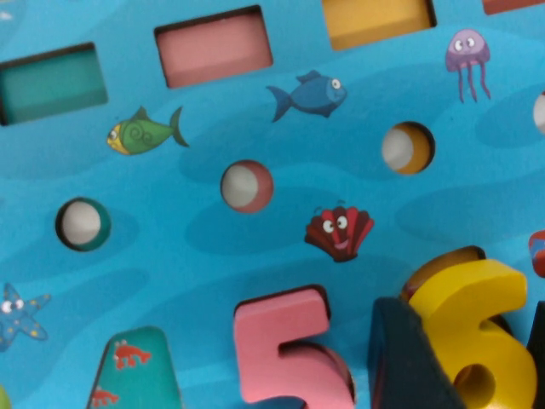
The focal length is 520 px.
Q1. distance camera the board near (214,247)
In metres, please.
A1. 0.128 meters

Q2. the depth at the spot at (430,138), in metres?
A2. 0.130 meters

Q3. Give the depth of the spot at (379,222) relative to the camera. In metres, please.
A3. 0.129 meters

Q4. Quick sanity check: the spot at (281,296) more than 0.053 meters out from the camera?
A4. yes

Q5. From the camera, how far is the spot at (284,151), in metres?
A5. 0.128 meters

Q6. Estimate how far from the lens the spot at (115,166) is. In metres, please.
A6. 0.126 meters

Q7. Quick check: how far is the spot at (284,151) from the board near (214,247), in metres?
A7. 0.030 meters

